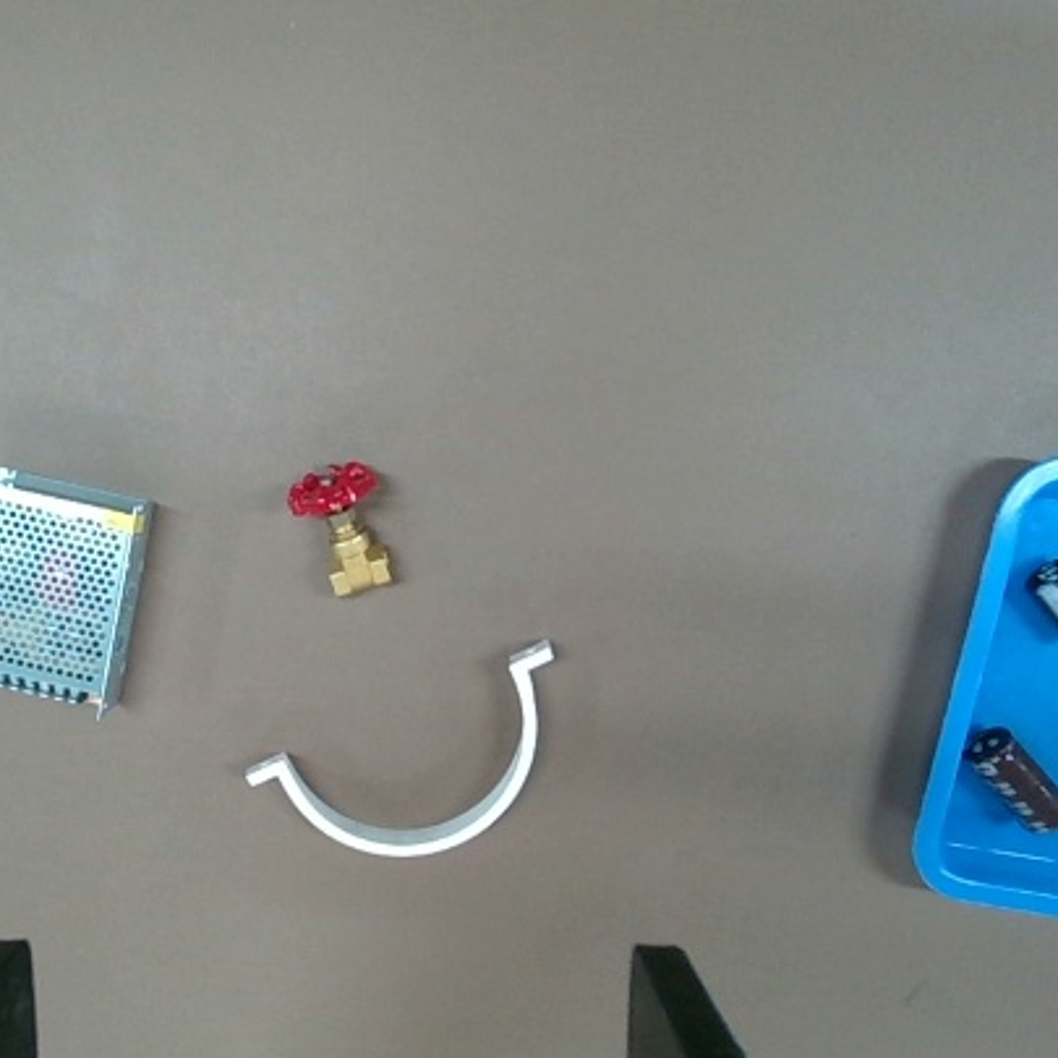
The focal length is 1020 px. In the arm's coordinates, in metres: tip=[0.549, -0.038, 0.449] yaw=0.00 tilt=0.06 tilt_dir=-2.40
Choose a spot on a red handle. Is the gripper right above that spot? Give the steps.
Red handle: at (333, 489)
Going straight down, the gripper lands at: (411, 624)
Offset right in the picture ≈ -0.041 m
Offset up in the picture ≈ 0.081 m
Picture right, in the arm's axes = (cos(yaw), sin(yaw)) = (cos(0.00), sin(0.00)) = (1.000, 0.000)
Picture up, in the arm's axes = (-sin(yaw), cos(yaw)) = (0.000, 1.000)
Move = offset right * picture right + offset up * picture up = -0.041 * (1.000, 0.000) + 0.081 * (0.000, 1.000) = (-0.041, 0.081) m
New position = tip + move = (0.549, -0.038) + (-0.041, 0.081) = (0.508, 0.043) m
Length of the move = sqrt((-0.041)^2 + 0.081^2) = 0.091 m
Lined up (within 0.02 m)? 0.091 >= 0.02, so no
